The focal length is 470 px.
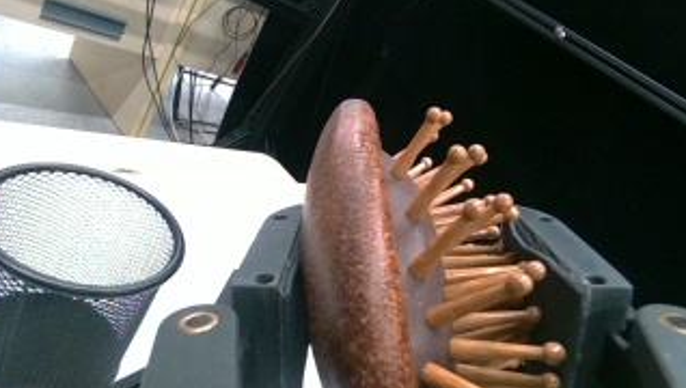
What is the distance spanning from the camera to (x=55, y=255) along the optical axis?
0.821ft

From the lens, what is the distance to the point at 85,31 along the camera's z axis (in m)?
1.368

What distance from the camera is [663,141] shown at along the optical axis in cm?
99.8

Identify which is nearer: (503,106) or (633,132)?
(633,132)

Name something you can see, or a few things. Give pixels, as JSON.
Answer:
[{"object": "mesh cup", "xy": [52, 270]}]

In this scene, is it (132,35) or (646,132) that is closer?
(646,132)

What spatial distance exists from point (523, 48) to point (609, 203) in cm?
44.5

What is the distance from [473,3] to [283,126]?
685 mm

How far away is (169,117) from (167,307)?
1584mm

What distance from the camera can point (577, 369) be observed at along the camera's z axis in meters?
0.075

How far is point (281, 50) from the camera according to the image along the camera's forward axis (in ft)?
4.748

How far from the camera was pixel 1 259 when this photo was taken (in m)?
0.180

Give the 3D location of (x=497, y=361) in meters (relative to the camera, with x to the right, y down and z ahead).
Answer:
(0.027, 0.029, 0.080)

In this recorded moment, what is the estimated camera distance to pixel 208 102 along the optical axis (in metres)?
2.061

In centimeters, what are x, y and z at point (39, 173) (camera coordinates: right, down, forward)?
(-14.5, -1.0, 22.9)

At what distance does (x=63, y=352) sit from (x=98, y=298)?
0.132ft

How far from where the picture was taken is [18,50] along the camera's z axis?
5.741 feet

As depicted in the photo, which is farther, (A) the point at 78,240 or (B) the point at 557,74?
(B) the point at 557,74
